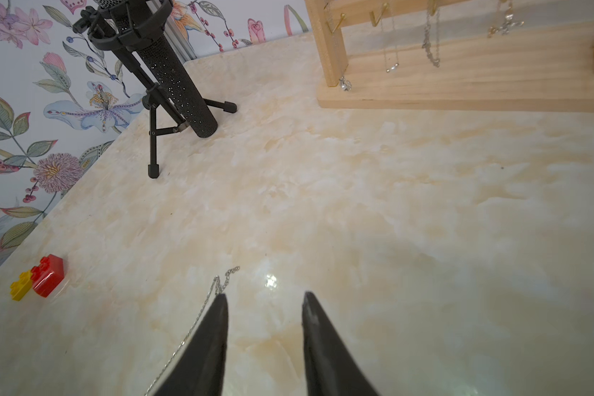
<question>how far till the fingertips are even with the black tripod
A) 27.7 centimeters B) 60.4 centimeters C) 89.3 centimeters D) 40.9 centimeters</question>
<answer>A</answer>
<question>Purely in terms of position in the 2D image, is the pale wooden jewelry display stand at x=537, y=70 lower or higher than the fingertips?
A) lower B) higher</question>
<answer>B</answer>
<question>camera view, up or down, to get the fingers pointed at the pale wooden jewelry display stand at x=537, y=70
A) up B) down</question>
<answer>A</answer>
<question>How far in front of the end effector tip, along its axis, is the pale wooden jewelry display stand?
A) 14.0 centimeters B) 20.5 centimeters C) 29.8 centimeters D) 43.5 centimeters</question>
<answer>A</answer>
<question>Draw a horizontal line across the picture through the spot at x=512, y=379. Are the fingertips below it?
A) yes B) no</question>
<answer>B</answer>
